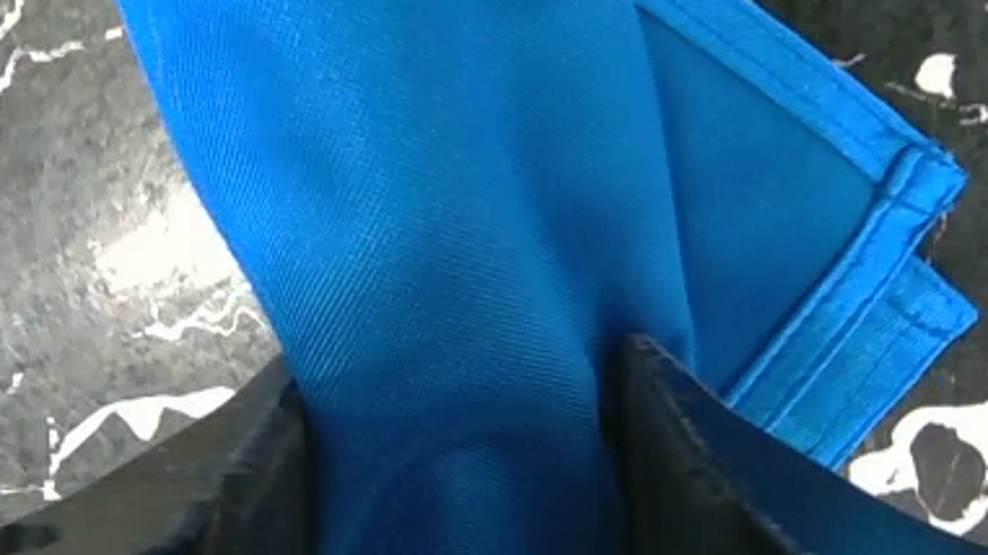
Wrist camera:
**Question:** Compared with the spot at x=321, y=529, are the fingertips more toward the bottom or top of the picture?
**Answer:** top

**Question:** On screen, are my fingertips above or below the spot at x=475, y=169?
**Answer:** below

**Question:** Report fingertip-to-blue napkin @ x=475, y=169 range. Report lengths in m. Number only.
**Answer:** 0.041

